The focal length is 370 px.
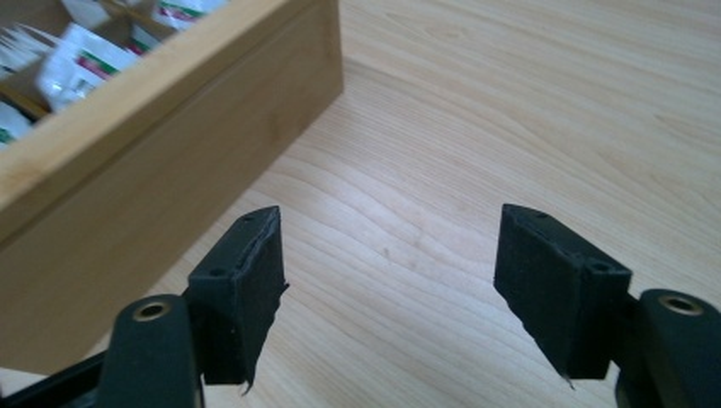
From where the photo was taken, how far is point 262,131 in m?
0.210

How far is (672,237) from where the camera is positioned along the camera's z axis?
202mm

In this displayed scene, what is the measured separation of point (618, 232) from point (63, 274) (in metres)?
0.268

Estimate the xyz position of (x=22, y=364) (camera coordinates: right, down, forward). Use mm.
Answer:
(-136, 64, 148)

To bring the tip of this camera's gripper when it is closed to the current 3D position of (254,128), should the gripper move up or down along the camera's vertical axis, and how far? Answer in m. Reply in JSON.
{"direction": "up", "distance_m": 0.051}

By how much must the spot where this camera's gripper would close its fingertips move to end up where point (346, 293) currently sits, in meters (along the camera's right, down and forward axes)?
(-0.016, 0.037, 0.077)

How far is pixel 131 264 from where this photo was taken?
172 millimetres

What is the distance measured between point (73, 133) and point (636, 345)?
0.173 m

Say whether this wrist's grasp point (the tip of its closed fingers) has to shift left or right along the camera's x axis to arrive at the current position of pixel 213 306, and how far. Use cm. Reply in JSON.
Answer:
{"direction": "left", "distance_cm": 3.6}

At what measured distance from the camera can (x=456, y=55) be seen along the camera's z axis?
0.287m

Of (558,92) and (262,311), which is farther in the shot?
(558,92)

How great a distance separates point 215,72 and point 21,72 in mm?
92

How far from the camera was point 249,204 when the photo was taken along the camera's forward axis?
8.56 inches

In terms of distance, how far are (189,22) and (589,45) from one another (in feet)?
0.952

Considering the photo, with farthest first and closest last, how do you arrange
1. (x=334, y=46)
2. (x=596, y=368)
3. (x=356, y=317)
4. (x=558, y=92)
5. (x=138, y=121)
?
(x=558, y=92) → (x=334, y=46) → (x=356, y=317) → (x=138, y=121) → (x=596, y=368)

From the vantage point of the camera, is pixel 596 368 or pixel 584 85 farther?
pixel 584 85

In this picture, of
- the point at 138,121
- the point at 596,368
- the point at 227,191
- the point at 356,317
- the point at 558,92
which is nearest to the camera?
the point at 596,368

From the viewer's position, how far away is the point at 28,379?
16.7 centimetres

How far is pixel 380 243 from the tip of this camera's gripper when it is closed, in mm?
92

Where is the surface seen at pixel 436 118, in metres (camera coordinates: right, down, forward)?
(0.053, -0.059, 0.252)

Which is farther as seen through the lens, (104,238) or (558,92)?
(558,92)

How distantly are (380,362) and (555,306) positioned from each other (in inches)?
4.49

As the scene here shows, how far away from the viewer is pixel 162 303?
0.218ft

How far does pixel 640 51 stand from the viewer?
0.934 ft

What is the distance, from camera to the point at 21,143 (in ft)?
0.423

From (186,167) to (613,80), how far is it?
0.962ft

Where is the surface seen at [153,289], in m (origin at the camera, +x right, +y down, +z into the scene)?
(-0.107, 0.044, 0.191)
